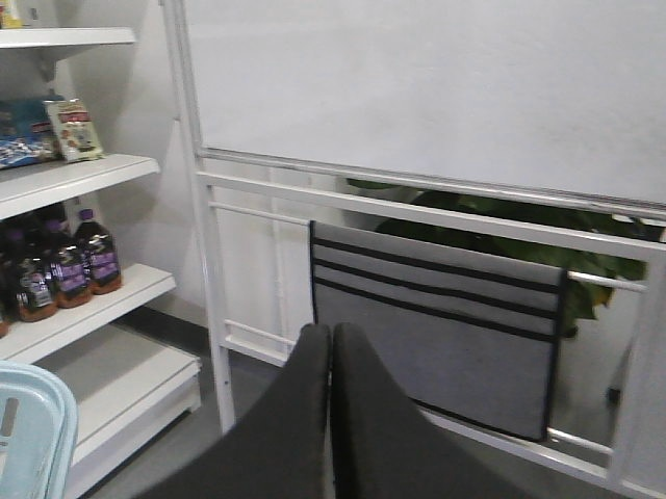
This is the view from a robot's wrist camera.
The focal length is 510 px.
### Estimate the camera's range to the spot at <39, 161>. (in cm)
~124cm

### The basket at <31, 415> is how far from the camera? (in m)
~0.36m

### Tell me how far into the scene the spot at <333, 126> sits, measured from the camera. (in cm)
~79cm

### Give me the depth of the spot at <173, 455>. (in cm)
~130cm

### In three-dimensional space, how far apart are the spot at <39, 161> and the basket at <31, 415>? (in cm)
~105cm

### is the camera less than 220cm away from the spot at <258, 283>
yes

